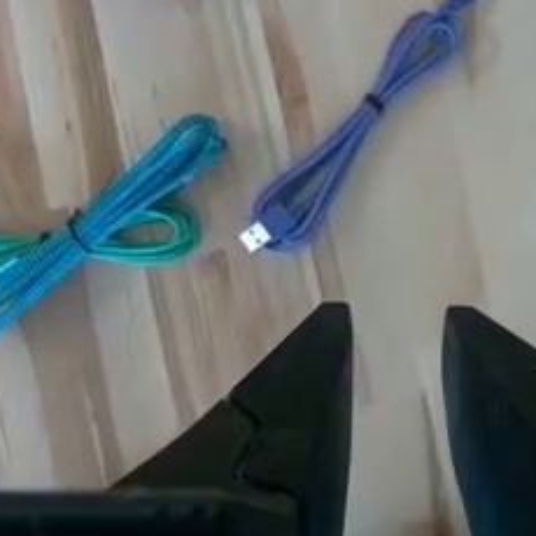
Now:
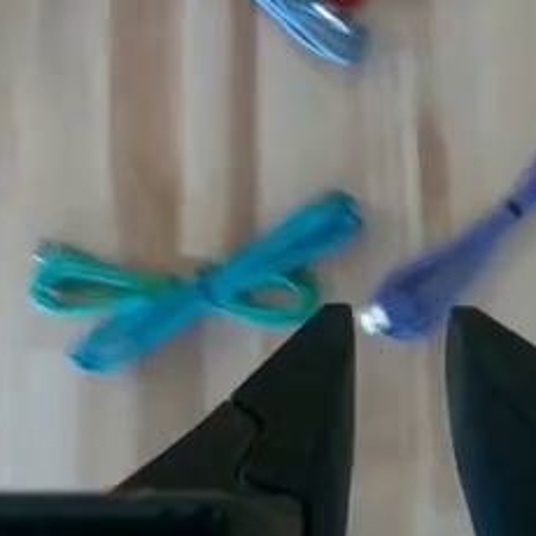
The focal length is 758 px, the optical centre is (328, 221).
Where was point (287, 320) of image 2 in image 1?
[167, 253]
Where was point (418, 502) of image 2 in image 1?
hidden
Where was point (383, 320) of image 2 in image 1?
[263, 235]
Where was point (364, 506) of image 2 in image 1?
hidden
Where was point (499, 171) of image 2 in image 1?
[354, 68]
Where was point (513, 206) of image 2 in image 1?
[374, 100]
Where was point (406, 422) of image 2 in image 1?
hidden
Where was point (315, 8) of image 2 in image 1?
out of view
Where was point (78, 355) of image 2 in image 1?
out of view
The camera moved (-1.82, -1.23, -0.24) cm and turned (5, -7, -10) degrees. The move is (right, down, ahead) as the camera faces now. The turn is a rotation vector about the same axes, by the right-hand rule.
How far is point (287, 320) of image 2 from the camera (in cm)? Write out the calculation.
In image 1: (167, 253)
Lens distortion: small
Corrected for the turn = (167, 253) rotated by (-5, 7, 10) degrees = (252, 298)
Parallax in x = 252 - 287 = -35 px
Pixels from centre = 252 - 328 = -76 px
Depth = (focal length * move right - pixels from centre * move ahead) / parallax = (758 * (-1.82) - (-76) * (-0.24)) / (-35) = (-1379.56 - 18.24) / (-35) = -1397.8 / (-35) = 39.9 cm
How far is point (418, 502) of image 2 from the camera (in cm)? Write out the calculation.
In image 1: hidden, so can't triangulate
Depth ≈ 39.0 cm
